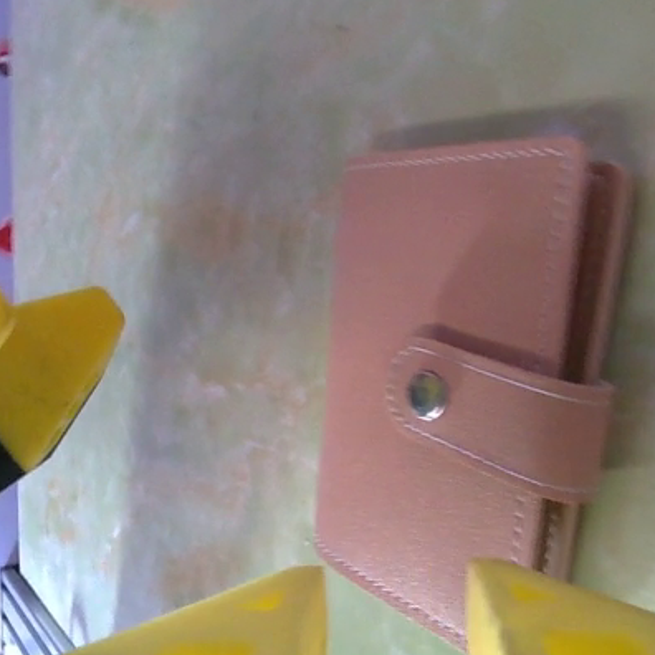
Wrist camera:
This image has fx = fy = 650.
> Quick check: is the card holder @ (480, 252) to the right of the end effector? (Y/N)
Y
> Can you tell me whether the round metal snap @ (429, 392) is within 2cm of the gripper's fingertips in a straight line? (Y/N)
N
